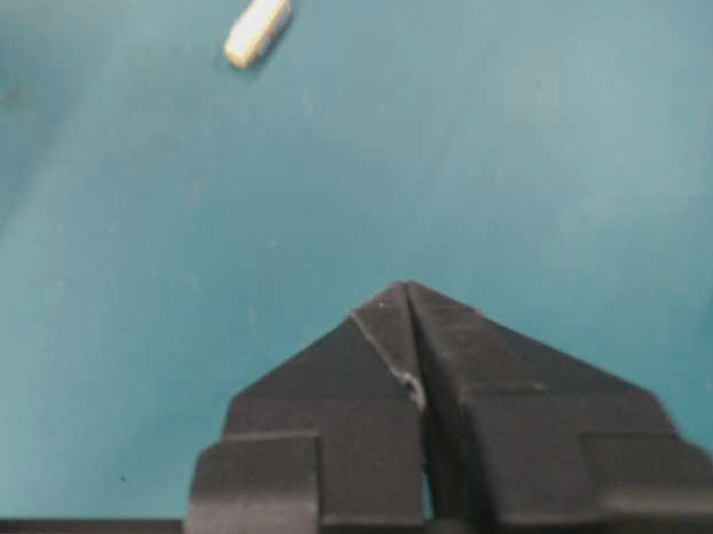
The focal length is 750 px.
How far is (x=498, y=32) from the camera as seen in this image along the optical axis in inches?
9.43

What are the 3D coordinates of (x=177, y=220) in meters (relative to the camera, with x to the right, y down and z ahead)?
(-0.051, -0.013, 0.210)

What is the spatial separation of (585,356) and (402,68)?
4.12 inches

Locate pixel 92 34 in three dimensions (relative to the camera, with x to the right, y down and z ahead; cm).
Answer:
(-7.6, -6.7, 21.5)

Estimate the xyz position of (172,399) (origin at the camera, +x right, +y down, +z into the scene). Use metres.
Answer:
(-0.050, 0.036, 0.201)

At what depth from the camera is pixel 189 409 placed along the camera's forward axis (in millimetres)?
202

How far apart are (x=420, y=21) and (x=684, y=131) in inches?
3.74

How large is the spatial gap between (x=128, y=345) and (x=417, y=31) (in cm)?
12.9

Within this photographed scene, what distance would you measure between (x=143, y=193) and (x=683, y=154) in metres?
0.17

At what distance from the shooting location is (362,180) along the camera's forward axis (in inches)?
8.76

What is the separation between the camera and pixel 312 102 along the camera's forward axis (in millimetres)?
224

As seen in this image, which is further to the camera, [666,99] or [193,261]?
[666,99]

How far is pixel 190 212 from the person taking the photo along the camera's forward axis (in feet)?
0.69

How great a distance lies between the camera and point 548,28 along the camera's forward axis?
243mm

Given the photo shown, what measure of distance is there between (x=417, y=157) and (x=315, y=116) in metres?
0.03

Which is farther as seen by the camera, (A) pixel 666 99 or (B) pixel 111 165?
(A) pixel 666 99

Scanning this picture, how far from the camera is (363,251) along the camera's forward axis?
21.9cm

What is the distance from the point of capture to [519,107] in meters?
0.24

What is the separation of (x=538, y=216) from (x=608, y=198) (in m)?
0.03

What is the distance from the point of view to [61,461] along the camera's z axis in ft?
0.63
